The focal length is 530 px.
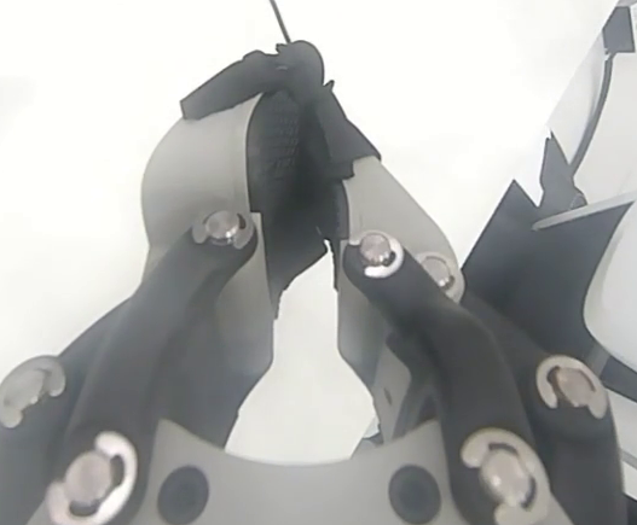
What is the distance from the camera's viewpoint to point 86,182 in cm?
25.1

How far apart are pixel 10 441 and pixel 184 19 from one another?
0.726ft

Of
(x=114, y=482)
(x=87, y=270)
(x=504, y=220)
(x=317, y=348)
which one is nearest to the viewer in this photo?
(x=114, y=482)

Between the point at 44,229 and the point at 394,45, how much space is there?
21.7 centimetres

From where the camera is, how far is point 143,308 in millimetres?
85

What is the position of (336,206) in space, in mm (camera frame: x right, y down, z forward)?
(3, -11, 103)

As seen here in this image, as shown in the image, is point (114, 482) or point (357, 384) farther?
point (357, 384)

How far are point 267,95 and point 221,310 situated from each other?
0.159 ft

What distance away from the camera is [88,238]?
26.1cm

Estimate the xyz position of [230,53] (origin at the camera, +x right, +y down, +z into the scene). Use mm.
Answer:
(-46, -109, 261)

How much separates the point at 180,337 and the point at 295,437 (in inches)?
11.71

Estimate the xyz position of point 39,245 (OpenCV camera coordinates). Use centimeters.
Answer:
(-12.7, -1.1, 25.1)

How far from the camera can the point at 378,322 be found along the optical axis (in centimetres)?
9.0

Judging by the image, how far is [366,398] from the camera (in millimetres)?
390

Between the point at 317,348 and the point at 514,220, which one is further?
the point at 514,220

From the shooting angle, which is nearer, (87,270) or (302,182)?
(302,182)

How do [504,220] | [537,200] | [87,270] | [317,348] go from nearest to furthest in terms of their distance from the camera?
[87,270], [317,348], [504,220], [537,200]

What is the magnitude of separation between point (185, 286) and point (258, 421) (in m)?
0.273

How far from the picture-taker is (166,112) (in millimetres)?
257

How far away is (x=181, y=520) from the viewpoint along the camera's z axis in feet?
0.229

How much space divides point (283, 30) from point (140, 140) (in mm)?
96

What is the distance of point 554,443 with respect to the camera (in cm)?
7.8

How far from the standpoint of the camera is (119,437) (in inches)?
2.80
